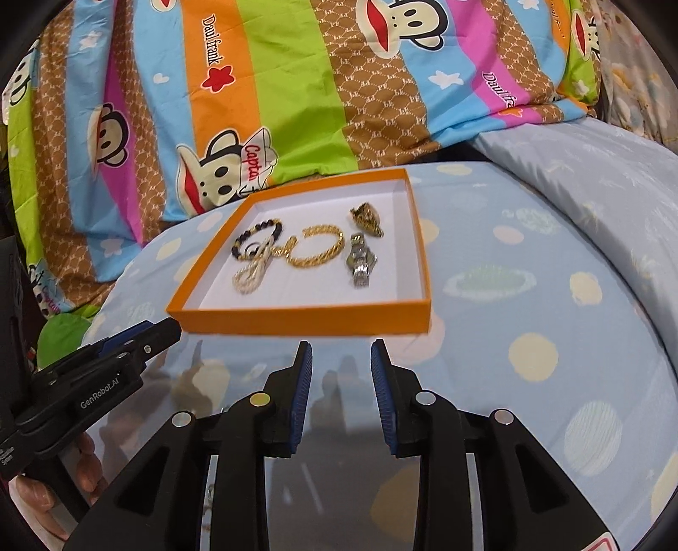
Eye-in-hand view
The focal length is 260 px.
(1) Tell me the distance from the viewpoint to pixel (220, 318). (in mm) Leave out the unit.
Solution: 180
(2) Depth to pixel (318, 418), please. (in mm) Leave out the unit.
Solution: 136
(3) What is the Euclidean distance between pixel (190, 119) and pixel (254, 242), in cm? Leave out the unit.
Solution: 33
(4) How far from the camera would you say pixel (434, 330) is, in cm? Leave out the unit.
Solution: 16
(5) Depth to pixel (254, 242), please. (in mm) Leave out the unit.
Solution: 293
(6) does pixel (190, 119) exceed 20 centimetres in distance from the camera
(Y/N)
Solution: Y
